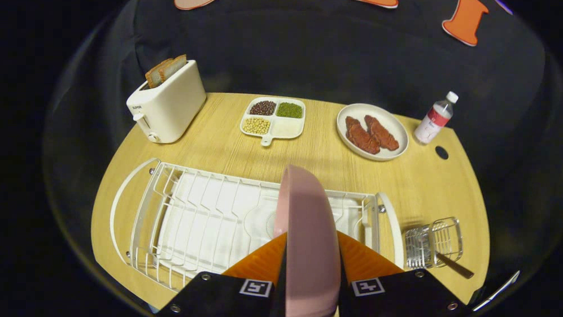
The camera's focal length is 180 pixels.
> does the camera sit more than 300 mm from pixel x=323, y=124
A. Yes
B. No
A
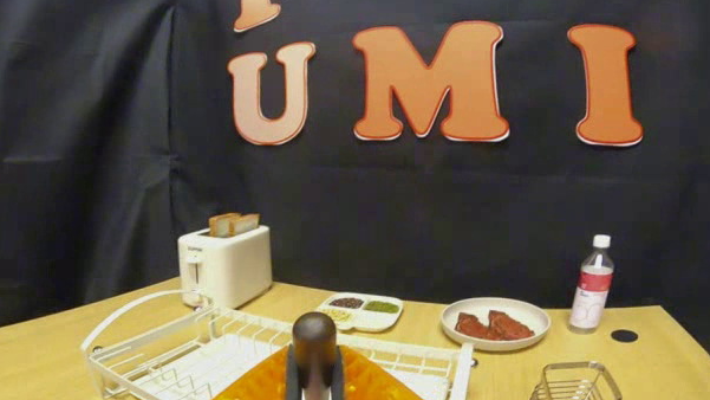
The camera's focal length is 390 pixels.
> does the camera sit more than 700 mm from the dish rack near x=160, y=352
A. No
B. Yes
A
